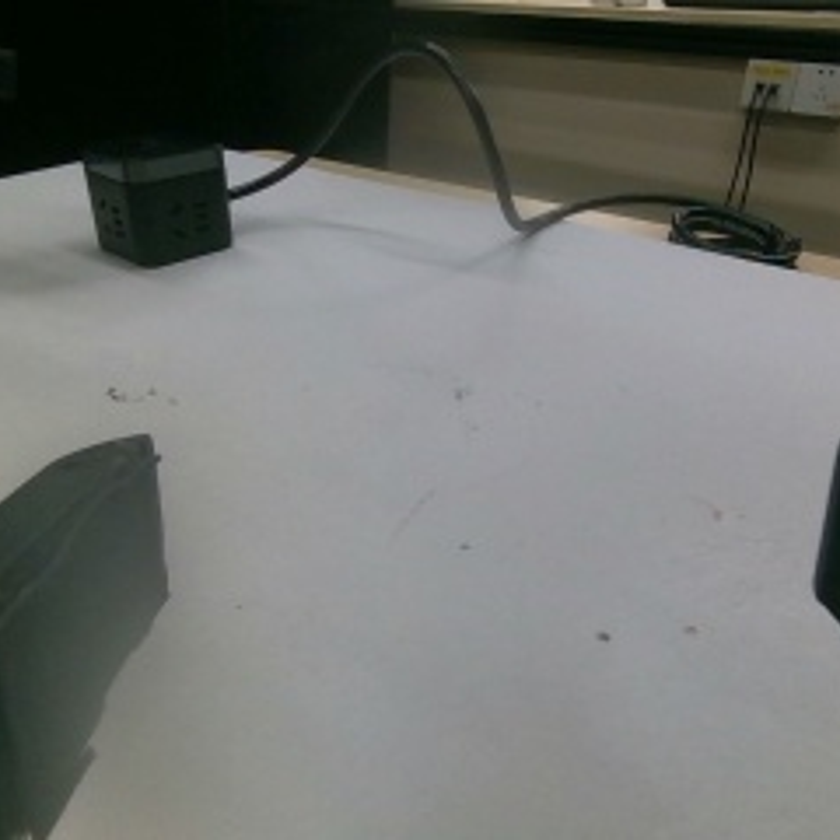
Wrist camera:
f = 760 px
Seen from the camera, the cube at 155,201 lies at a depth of 39.0 centimeters.
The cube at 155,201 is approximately 7.1 centimeters in width.
